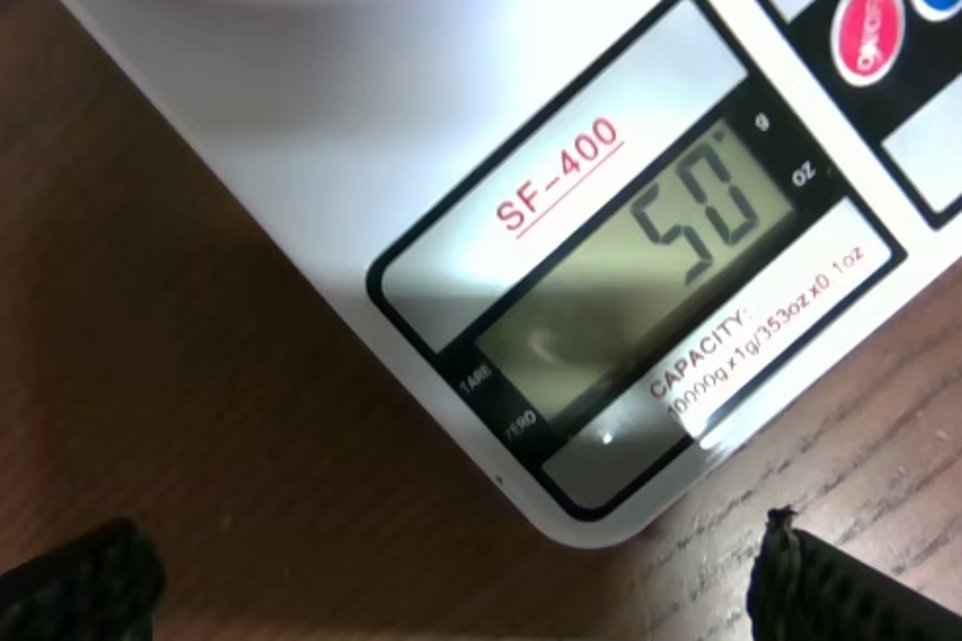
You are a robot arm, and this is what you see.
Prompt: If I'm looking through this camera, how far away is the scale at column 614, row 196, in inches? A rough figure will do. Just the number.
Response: 4

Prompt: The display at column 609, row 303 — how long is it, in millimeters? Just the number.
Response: 52

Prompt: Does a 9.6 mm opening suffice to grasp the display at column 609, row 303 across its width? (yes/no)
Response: no

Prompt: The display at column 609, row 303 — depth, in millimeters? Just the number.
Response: 101

